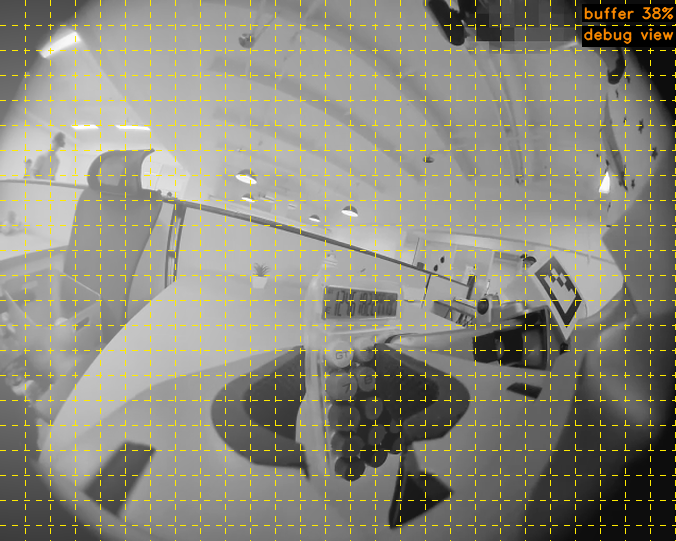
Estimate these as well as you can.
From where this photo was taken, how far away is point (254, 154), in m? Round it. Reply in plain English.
Point (254, 154) lies at roughly 3.7 metres from the camera.

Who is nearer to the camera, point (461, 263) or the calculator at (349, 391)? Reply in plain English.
Checking point (461, 263) against the calculator at (349, 391), the one with less depth is the calculator at (349, 391).

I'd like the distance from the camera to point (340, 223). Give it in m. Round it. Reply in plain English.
The camera sees point (340, 223) at a depth of 6.5 metres.

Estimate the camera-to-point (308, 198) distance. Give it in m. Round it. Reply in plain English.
Point (308, 198) lies at roughly 6.1 metres from the camera.

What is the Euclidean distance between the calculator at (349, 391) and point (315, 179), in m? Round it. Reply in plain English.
Going straight from the calculator at (349, 391) to point (315, 179) covers 5.8 metres.

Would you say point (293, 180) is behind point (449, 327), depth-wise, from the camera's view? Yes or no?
yes

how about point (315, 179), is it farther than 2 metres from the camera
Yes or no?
yes

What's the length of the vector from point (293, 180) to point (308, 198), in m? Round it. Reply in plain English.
The 3D distance between point (293, 180) and point (308, 198) comes to 1.1 metres.

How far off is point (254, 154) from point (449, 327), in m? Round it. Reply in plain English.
From point (449, 327) to point (254, 154) it is 5.6 metres.

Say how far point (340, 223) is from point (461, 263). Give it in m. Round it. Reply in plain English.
The direct distance between point (340, 223) and point (461, 263) works out to 4.8 metres.

